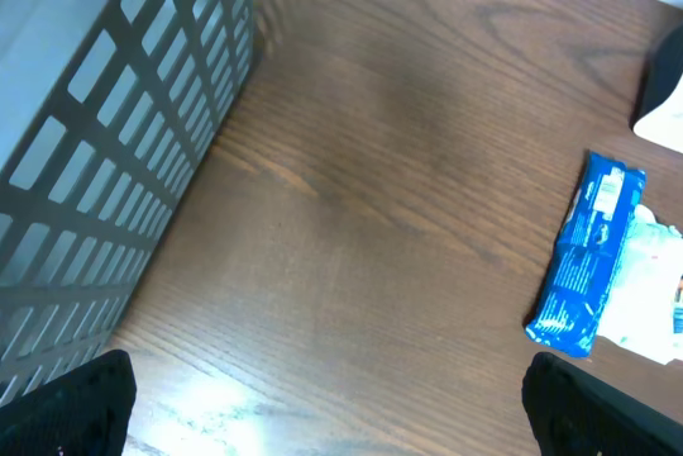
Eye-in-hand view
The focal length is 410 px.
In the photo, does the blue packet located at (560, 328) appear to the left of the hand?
nope

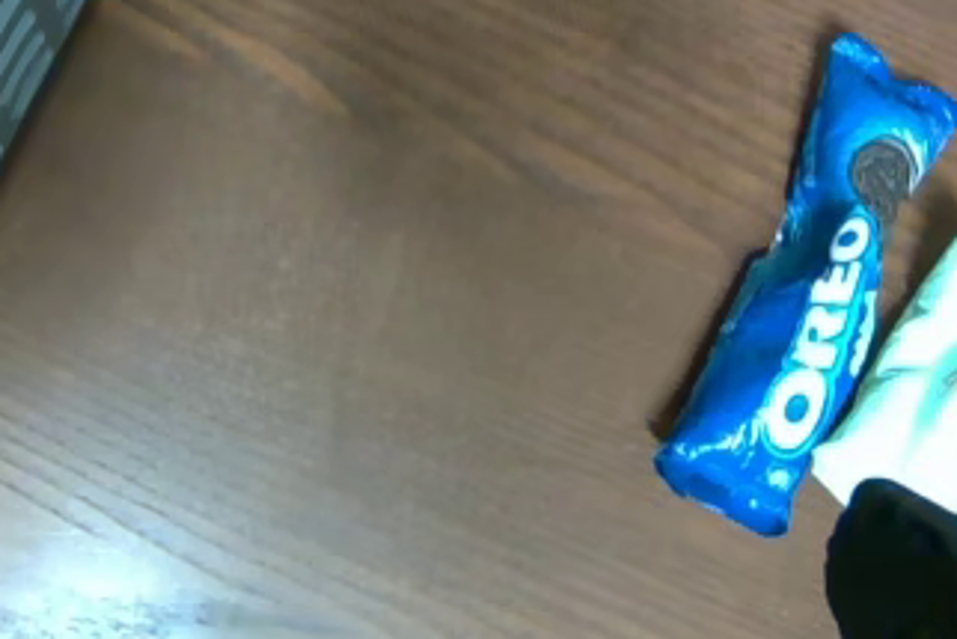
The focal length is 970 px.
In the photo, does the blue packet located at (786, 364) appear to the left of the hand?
nope

